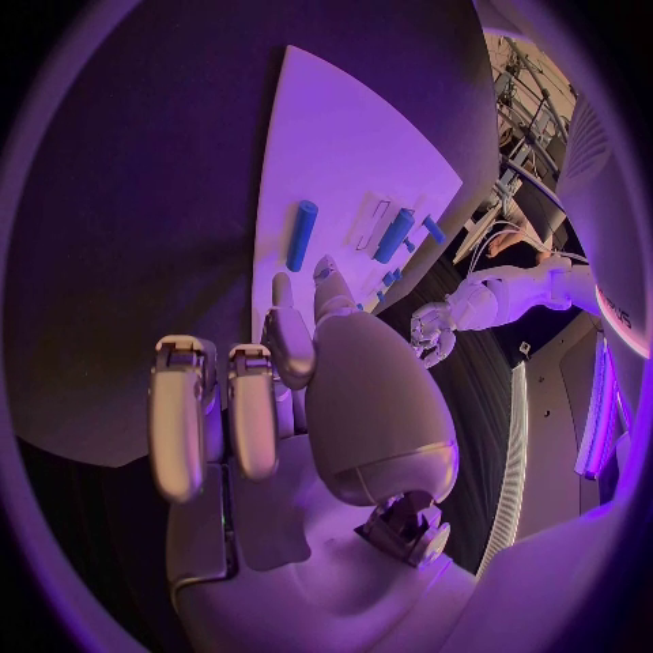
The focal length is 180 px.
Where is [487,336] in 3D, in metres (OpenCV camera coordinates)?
(2.195, 0.118, 1.851)

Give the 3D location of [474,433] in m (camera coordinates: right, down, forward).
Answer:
(1.195, 0.680, 1.057)

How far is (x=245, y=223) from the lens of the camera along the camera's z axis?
113 mm

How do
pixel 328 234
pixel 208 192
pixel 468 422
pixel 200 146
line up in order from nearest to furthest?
pixel 200 146 → pixel 208 192 → pixel 328 234 → pixel 468 422

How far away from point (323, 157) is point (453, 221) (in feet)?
1.678

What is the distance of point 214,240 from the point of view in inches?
4.16

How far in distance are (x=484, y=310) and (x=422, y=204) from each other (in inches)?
10.19

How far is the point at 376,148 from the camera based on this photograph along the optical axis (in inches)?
4.80

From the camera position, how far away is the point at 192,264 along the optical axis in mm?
106

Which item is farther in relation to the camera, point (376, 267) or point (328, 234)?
point (376, 267)

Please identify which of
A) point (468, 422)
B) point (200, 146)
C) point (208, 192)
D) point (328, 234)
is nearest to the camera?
point (200, 146)

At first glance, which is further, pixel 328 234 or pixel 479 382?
pixel 479 382

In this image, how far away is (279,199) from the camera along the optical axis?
0.111m

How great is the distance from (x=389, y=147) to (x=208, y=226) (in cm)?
15.4

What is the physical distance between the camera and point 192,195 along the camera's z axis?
0.077 m

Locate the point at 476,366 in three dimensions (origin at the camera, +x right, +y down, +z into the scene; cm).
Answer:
(154.6, 32.9, 143.8)

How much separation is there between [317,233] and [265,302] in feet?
0.254

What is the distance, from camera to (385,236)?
0.201 m

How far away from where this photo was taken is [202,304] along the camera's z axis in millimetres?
134

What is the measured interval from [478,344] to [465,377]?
638 millimetres

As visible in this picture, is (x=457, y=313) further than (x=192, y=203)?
Yes

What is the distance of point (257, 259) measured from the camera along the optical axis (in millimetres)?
137

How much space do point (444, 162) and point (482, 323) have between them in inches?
12.03
